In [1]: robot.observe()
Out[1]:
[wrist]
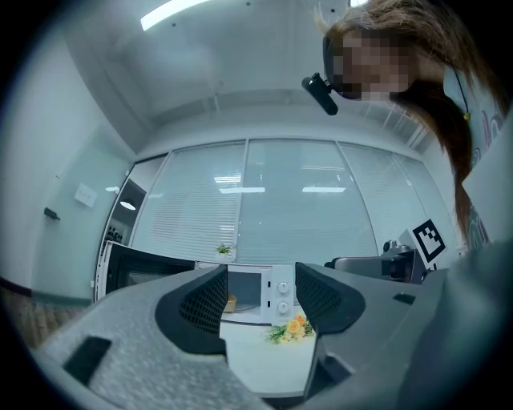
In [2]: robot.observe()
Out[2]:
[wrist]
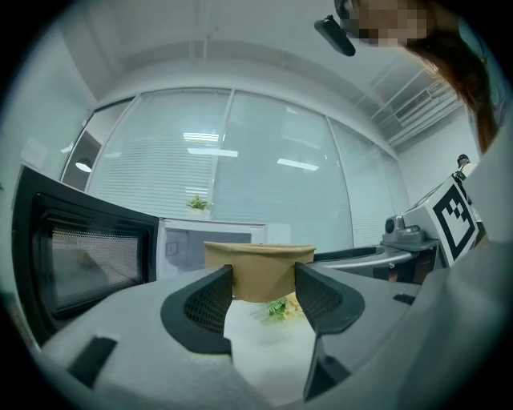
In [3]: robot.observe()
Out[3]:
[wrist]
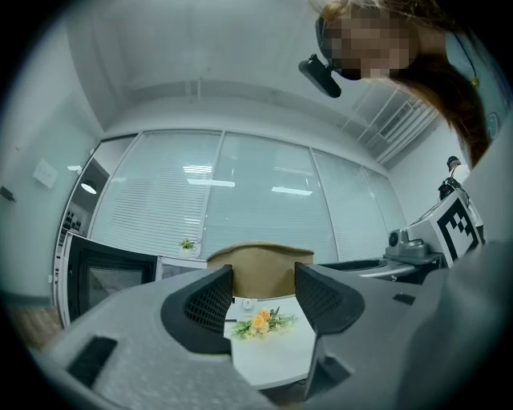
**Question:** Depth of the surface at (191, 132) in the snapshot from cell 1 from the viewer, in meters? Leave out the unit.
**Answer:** 1.517

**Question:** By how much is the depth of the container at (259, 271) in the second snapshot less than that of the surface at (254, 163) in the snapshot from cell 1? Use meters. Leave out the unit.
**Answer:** 1.046

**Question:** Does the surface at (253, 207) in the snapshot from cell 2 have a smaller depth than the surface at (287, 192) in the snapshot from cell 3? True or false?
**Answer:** true

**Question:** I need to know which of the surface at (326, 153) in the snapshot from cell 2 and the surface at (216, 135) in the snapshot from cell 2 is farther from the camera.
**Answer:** surface at (326, 153) in the snapshot from cell 2

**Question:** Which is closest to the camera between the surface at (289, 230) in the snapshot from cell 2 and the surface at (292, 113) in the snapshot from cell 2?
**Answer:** surface at (289, 230) in the snapshot from cell 2

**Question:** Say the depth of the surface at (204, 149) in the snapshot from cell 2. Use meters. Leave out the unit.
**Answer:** 0.716

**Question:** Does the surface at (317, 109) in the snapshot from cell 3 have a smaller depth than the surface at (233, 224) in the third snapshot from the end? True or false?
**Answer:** false

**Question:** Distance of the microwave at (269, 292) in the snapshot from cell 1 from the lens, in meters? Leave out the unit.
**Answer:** 0.408

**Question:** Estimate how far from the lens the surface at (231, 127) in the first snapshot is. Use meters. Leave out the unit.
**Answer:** 1.452

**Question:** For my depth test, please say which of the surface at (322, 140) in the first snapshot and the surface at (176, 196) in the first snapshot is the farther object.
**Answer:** surface at (322, 140) in the first snapshot

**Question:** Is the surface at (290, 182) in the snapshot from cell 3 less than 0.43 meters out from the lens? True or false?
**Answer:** false

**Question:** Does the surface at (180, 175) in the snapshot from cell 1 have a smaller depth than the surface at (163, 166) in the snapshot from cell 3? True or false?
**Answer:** false

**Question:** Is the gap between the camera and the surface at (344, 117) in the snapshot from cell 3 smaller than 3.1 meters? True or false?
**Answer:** true

